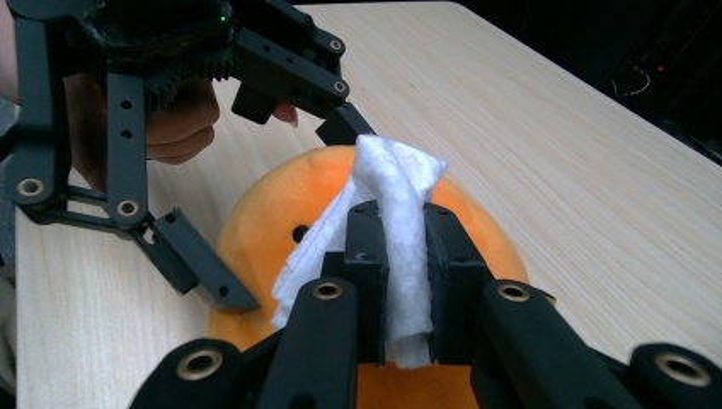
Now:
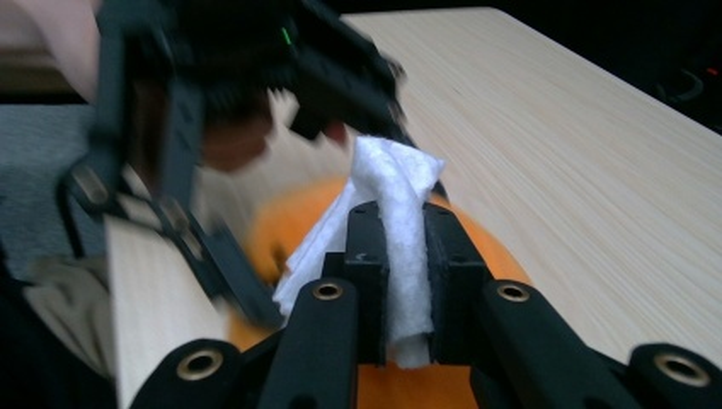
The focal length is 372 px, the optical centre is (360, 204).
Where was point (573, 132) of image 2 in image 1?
[525, 126]
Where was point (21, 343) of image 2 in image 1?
out of view
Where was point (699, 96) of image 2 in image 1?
[645, 90]
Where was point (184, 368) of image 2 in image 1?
on the gripper
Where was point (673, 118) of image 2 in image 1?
[621, 114]
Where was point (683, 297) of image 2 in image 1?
[624, 291]
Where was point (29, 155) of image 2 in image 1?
out of view
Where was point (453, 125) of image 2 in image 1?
[405, 119]
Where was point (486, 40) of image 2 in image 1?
[443, 33]
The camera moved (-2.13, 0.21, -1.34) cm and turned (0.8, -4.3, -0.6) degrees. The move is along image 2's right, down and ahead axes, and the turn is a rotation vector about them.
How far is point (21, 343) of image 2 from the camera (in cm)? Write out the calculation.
In image 1: out of view, so can't triangulate
Estimated depth ≈ 24.9 cm
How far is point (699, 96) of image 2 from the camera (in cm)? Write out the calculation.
In image 1: (645, 90)
Lens distortion: small
Corrected for the turn = (645, 90) rotated by (-0.8, 4.3, 0.6) degrees = (692, 92)
Shift in x = 692 − 699 = -7 px, too small to triangulate
Estimated depth ≈ 135.4 cm
